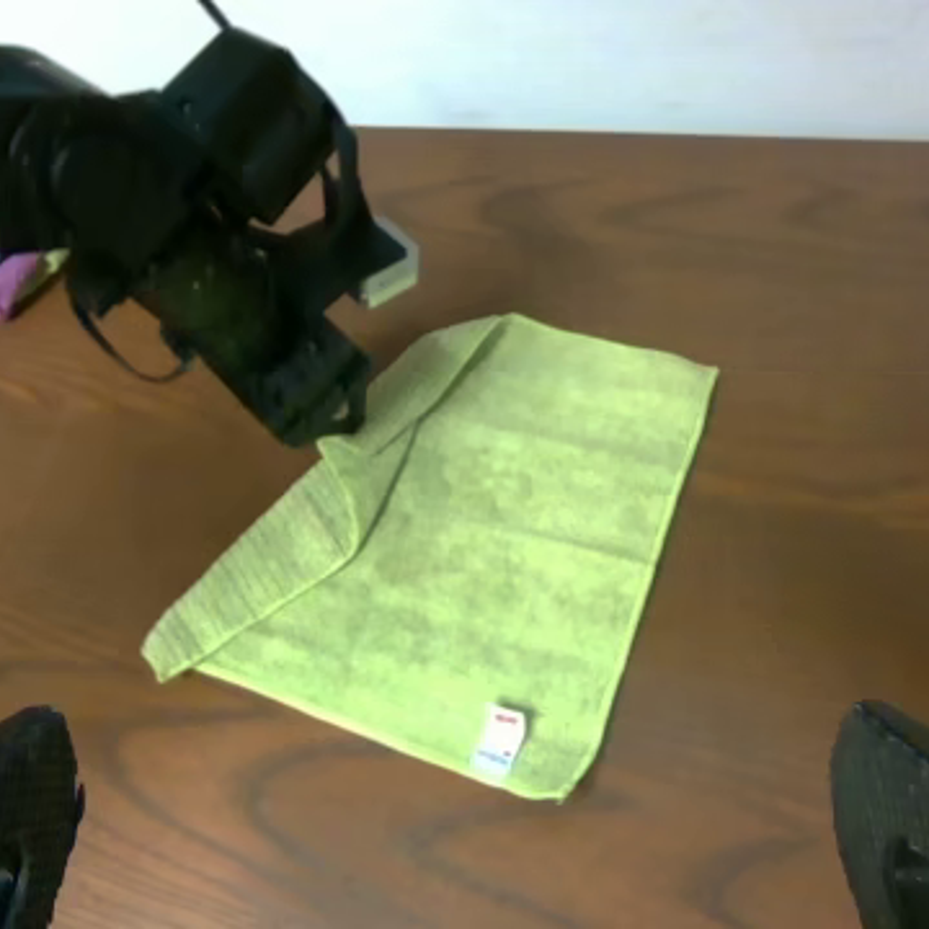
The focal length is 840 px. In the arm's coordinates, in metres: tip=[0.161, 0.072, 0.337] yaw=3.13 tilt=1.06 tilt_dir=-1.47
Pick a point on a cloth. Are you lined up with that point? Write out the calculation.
Cloth: pixel (424, 597)
Going straight down, the gripper lands: below the picture
Gap right in the picture ≈ -0.078 m
Gap up in the picture ≈ 0.195 m
Picture right, in the arm's axes = (cos(yaw), sin(yaw)) = (cos(3.13), sin(3.13)) = (-1.000, 0.012)
Picture up, in the arm's axes = (-sin(yaw), cos(yaw)) = (-0.012, -1.000)
Move = gap right × picture right + gap up × picture up = -0.078 × (-1.000, 0.012) + 0.195 × (-0.012, -1.000) = (0.076, -0.196) m
Goal = tip + move = (0.161, 0.072) + (0.076, -0.196) = (0.237, -0.124) m
Distance to move = √(0.076² + (-0.196)²) = 0.210 m
Lined up (within 0.02 m)? 0.210 ≥ 0.02, so no
